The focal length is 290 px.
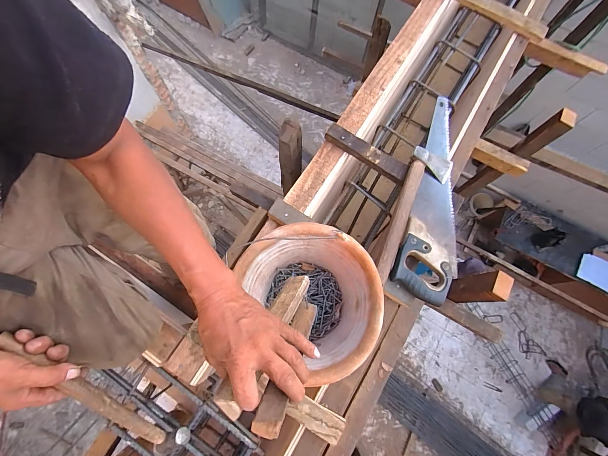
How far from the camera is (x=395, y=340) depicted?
91.2cm

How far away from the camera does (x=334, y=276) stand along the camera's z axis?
61.8cm

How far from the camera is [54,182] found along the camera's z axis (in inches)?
14.82

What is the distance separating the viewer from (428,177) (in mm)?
661

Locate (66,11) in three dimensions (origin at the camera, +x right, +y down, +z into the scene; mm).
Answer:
(-170, -155, 208)

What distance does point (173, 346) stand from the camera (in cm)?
55.2

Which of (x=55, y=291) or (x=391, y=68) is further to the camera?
(x=391, y=68)

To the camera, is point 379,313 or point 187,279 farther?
point 379,313

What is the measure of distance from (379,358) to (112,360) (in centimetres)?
72.4

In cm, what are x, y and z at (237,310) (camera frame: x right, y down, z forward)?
(-7.9, 9.7, 34.2)

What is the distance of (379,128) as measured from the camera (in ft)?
2.503

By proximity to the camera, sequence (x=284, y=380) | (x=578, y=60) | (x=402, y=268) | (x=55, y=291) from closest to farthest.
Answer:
(x=284, y=380)
(x=55, y=291)
(x=402, y=268)
(x=578, y=60)

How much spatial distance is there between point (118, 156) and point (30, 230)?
0.542 feet

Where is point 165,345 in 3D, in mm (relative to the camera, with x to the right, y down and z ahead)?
(-263, 223, 549)

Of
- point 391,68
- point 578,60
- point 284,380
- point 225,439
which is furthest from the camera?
point 578,60

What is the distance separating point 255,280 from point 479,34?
1.512 m

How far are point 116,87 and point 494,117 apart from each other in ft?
7.820

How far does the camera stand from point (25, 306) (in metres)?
0.383

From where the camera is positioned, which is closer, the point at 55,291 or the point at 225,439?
the point at 55,291

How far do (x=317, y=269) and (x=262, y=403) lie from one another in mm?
336

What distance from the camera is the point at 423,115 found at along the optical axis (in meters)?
1.171

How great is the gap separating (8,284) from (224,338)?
10.74 inches

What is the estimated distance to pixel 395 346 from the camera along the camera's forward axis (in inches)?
35.57
